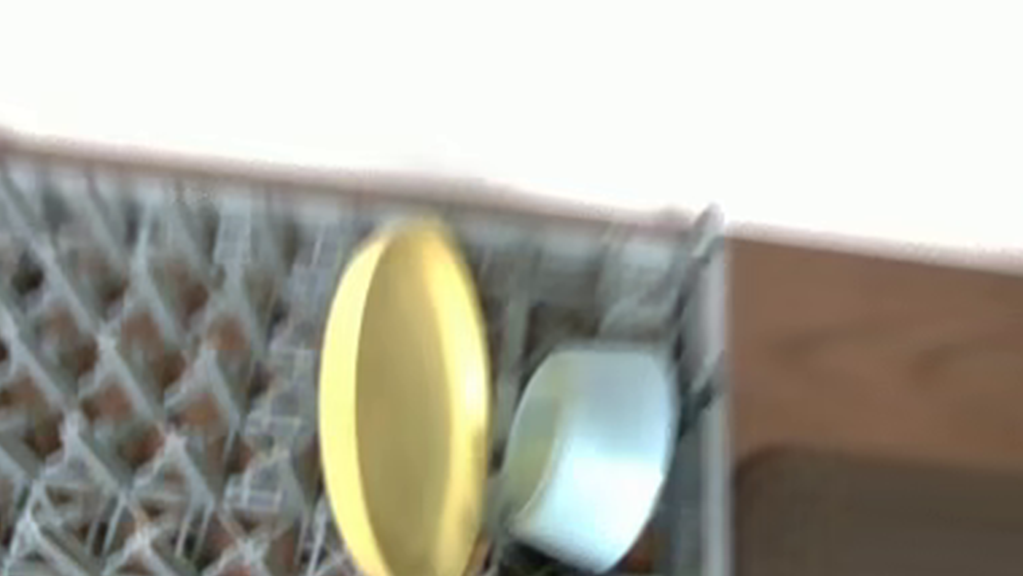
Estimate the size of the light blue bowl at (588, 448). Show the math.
Real size: about 10.8 cm
Edges: (558, 557), (619, 345)
Apparent size = sqrt((619 - 558)^2 + (557 - 345)^2) = 221 px
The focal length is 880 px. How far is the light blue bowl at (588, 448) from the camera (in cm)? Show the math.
Depth = focal length * real size / apparent size = 880 * 10.8 / 221 = 43.0 cm
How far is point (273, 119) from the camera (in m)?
0.605
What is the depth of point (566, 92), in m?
0.554
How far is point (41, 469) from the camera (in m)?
0.507
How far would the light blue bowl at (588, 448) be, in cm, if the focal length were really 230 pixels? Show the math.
Depth = focal length * real size / apparent size = 230 * 10.8 / 221 = 11.2 cm
